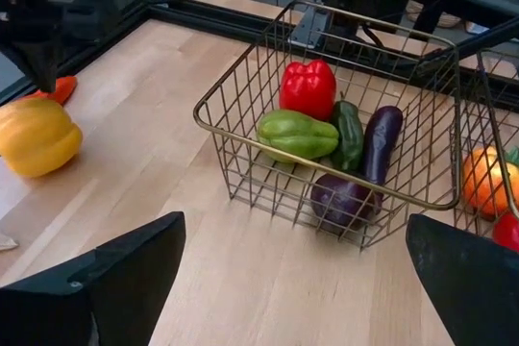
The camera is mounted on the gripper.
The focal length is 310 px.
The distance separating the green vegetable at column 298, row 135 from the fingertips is 0.252 metres.
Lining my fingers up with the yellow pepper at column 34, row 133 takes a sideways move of 0.242 metres to the left.
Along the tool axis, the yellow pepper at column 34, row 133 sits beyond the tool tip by 0.205 metres.
